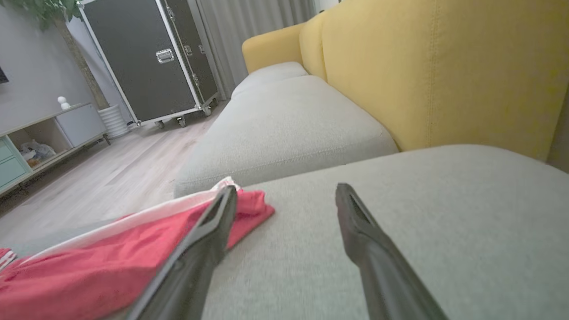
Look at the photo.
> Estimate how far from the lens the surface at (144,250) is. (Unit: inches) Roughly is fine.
10 in
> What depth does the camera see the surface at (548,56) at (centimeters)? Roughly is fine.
42 cm
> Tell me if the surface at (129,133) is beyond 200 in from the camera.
no
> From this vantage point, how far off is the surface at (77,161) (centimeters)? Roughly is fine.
237 cm
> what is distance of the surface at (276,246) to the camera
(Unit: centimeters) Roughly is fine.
26 cm
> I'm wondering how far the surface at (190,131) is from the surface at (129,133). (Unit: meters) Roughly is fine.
1.16 m
